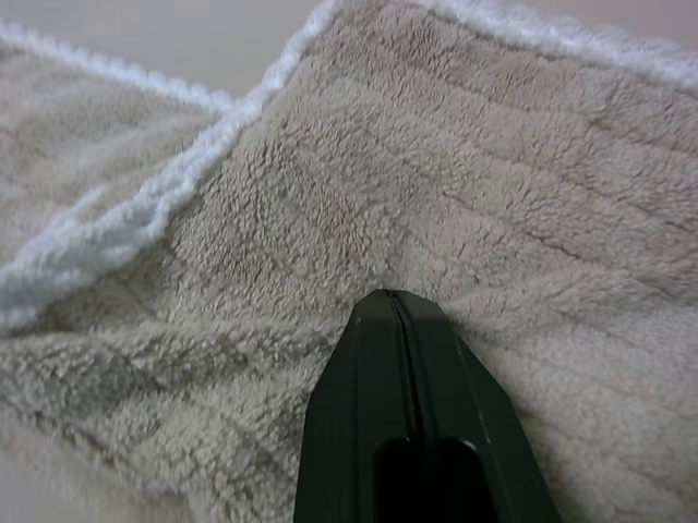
Operator: How far do you reckon the spot at pixel (x=553, y=98) is from the towel at (x=274, y=218)?
Robot: 2.7 in.
Operator: Say which is nearer to the lens: the spot at pixel (x=276, y=494) or the towel at (x=274, y=218).
Robot: The spot at pixel (x=276, y=494).
Operator: For the spot at pixel (x=422, y=64) and the spot at pixel (x=71, y=363), which is farther from the camera?
Robot: The spot at pixel (x=422, y=64).
